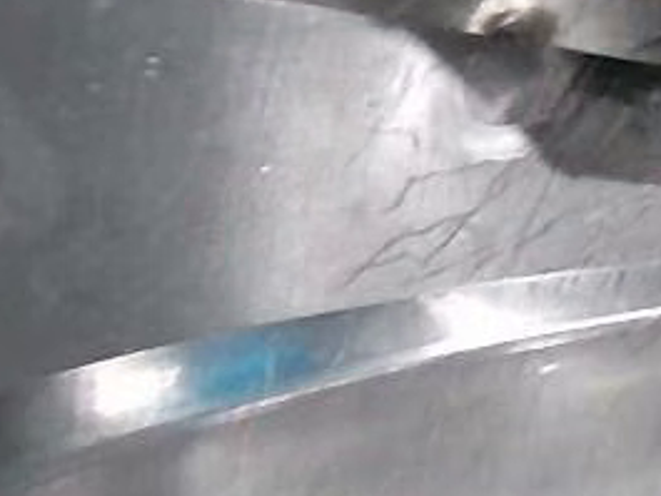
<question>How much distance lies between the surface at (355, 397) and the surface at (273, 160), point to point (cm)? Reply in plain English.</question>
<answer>roughly 3.1 centimeters</answer>
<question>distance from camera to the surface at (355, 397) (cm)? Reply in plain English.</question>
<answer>Estimated at 9.7 centimeters.</answer>
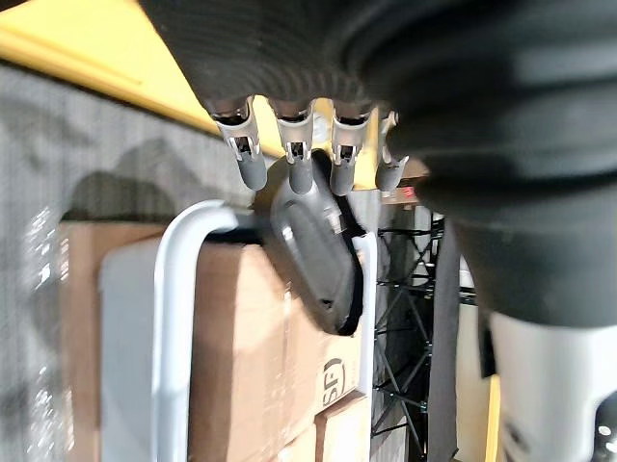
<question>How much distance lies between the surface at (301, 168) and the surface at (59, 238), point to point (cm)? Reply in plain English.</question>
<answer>roughly 57.3 centimeters</answer>
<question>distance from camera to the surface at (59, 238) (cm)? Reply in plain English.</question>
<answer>Estimated at 51.3 centimeters.</answer>
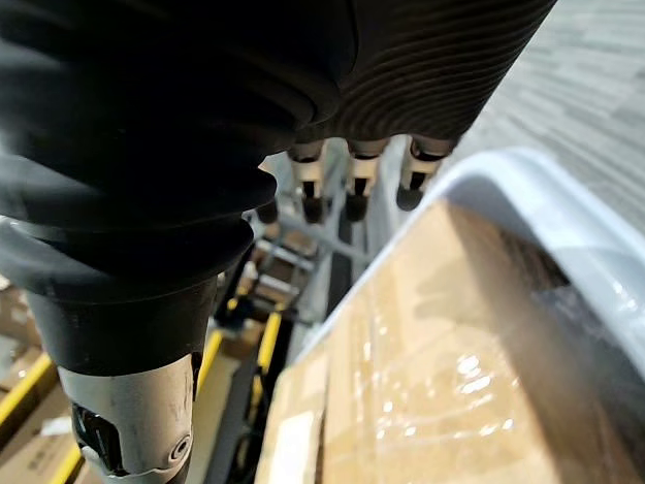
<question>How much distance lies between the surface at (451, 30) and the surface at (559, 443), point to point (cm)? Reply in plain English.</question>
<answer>roughly 14.9 centimeters</answer>
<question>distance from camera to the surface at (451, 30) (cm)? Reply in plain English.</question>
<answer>Estimated at 6.4 centimeters.</answer>
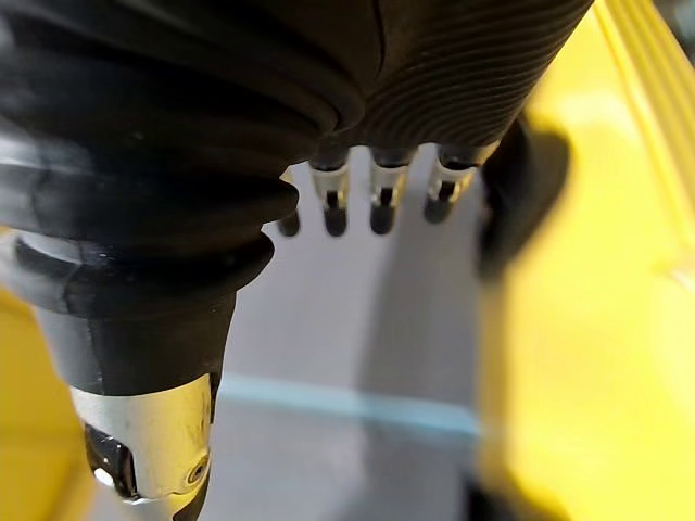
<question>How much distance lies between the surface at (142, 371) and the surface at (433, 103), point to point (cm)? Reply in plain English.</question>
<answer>roughly 10.0 centimeters</answer>
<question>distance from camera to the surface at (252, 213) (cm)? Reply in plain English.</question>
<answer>Estimated at 6.6 centimeters.</answer>
